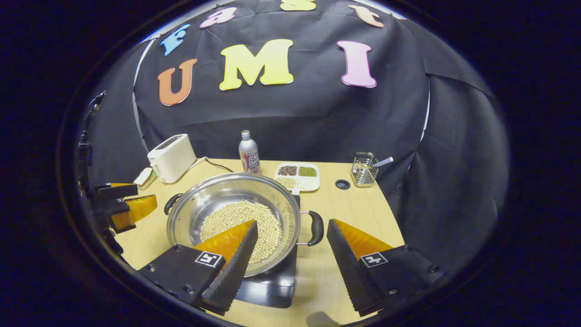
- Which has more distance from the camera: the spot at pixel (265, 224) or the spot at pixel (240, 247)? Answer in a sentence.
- Between the spot at pixel (240, 247) and the spot at pixel (265, 224), the one lying at greater depth is the spot at pixel (265, 224).
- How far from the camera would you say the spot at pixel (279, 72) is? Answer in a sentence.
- The spot at pixel (279, 72) has a depth from the camera of 517 mm.
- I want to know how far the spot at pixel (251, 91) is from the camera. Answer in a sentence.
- The spot at pixel (251, 91) lies at roughly 568 mm from the camera.
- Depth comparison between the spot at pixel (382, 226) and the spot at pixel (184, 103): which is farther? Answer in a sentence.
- Of the two, the spot at pixel (382, 226) and the spot at pixel (184, 103), the farther is the spot at pixel (184, 103).
